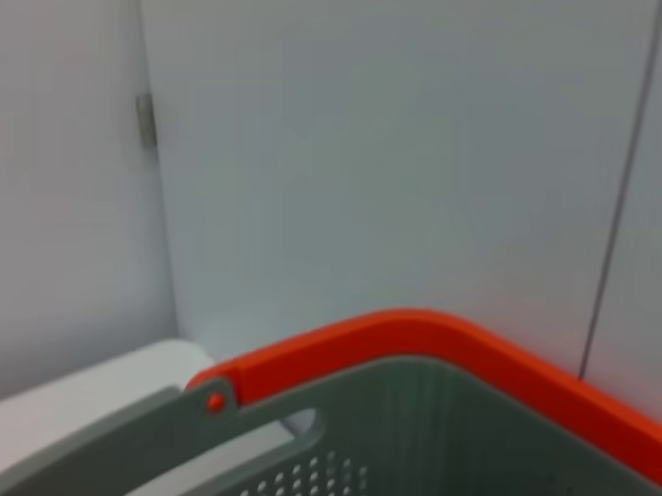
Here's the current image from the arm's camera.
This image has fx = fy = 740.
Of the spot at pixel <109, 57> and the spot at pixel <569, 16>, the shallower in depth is the spot at pixel <569, 16>.
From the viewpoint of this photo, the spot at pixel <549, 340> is 35.9 centimeters away.
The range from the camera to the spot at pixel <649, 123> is 28.8 centimeters.
